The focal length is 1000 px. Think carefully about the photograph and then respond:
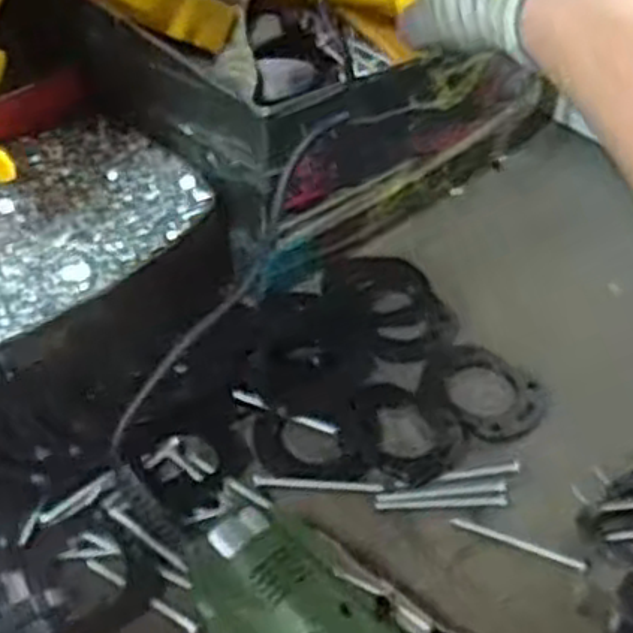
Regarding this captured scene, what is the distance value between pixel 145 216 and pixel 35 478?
140 millimetres

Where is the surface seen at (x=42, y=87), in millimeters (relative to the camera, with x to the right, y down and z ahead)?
(-155, -129, 548)

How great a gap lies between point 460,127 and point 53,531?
1.008 ft

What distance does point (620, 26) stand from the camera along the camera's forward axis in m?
0.363

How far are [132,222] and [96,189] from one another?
0.033 meters

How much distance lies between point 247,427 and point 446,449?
92 millimetres

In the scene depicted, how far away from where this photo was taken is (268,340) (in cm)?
50.7

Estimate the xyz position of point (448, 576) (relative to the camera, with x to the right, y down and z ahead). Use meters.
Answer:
(0.053, 0.107, 0.430)

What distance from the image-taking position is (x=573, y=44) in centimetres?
37.9

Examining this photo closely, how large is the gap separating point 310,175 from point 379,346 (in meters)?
0.093

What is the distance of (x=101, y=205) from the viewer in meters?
0.500

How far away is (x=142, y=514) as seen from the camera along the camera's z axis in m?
0.404

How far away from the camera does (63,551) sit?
0.414 metres

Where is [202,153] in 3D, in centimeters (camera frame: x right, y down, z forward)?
(-5.9, -8.4, 51.1)

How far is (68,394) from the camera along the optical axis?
0.454 m

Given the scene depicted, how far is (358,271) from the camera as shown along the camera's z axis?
548mm

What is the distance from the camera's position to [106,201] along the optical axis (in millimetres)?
502
